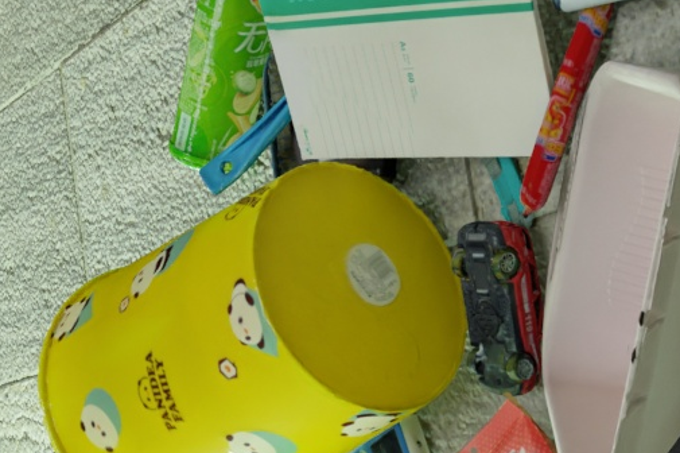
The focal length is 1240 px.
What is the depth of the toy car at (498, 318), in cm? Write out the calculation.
Opposite edges: (485, 220), (518, 395)
True size ≈ 11.9 cm
Size in pixels = sqrt((518 - 485)^2 + (395 - 220)^2) = 178 px
Depth = focal length * true size / size in pixels = 1240 * 11.9 / 178 = 82.9 cm
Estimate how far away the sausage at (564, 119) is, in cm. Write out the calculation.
Opposite edges: (597, 6), (525, 216)
True size ≈ 13.9 cm
Size in pixels = sqrt((597 - 525)^2 + (216 - 6)^2) = 222 px
Depth = focal length * true size / size in pixels = 1240 * 13.9 / 222 = 77.6 cm
